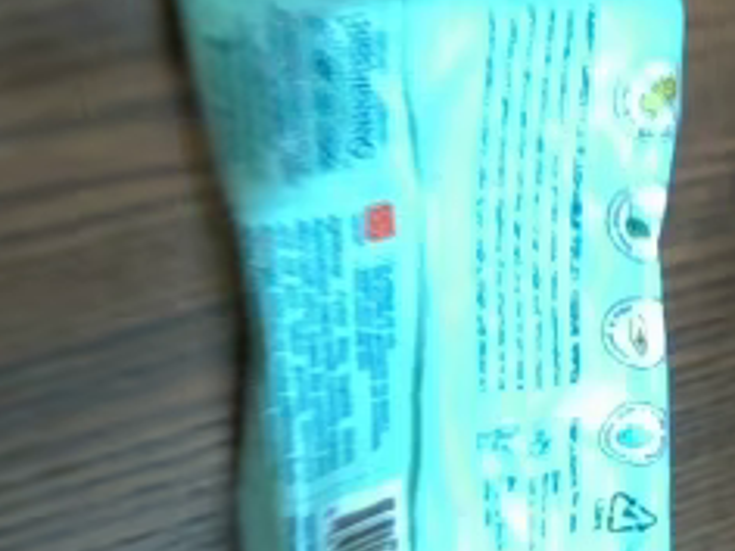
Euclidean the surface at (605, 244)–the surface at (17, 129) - 0.09 m
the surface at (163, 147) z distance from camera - 0.16 m
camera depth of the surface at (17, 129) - 0.16 m
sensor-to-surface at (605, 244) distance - 0.16 m
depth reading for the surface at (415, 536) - 0.17 m
